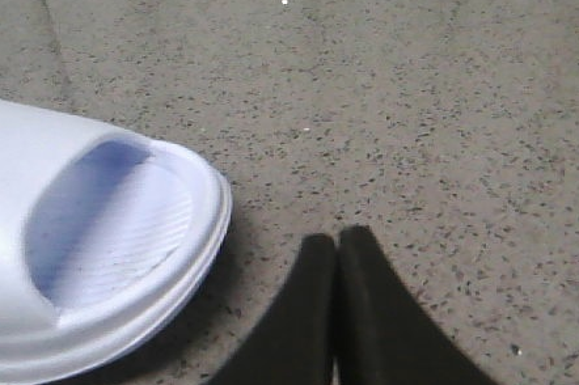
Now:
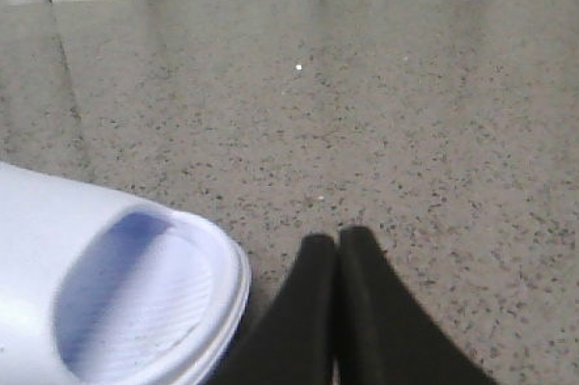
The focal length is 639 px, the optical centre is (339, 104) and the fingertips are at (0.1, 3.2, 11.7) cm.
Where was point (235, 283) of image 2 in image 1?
[215, 209]
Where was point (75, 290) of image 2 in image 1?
[50, 218]
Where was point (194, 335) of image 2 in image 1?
[172, 260]
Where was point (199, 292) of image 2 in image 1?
[179, 219]
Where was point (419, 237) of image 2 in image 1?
[407, 166]
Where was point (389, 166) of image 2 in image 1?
[377, 98]
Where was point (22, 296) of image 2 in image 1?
out of view
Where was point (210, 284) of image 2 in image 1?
[189, 211]
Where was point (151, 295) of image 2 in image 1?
[129, 223]
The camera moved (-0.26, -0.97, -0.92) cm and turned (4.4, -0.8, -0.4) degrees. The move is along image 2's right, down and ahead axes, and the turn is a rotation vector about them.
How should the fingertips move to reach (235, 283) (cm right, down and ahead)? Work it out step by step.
Same point in image 1: (215, 209)
Lens distortion: small
Corrected for the turn = (215, 209) rotated by (-4.4, 0.8, 0.4) degrees = (221, 259)
Parallax in y = 259 - 283 = -24 px
Pixels from centre = 259 - 104 = 155 px
Depth = (focal length * move down - pixels from centre * move ahead) / parallax = (639 * (-0.97) - 155 * (-0.92)) / (-24) = (-619.83 - (-142.6)) / (-24) = -477.23 / (-24) = 19.9 cm
Right of the camera = (x - centre x) * depth / focal length = (235 - 339) * 19.9 / 639 = -3.2 cm
Down from the camera = (y - centre y) * depth / focal length = (283 - 104) * 19.9 / 639 = 5.6 cm
Offset = (right, down, depth) - fingertips = (-3.2, 5.6, 19.9) - (0.1, 3.2, 11.7) = (-3.3, 2.4, 8.2) cm
Between the fingers? no
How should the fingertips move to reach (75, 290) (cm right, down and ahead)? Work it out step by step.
Same point in image 1: (50, 218)
Lens distortion: small, but the parallax is too slight for a reliable depth
Depth ≈ 19.6 cm
Right of the camera = (x - centre x) * depth / focal length = (75 - 339) * 19.6 / 639 = -8.1 cm
Down from the camera = (y - centre y) * depth / focal length = (290 - 104) * 19.6 / 639 = 5.7 cm
Offset = (right, down, depth) - fingertips = (-8.1, 5.7, 19.6) - (0.1, 3.2, 11.7) = (-8.2, 2.5, 7.9) cm
Between the fingers? no
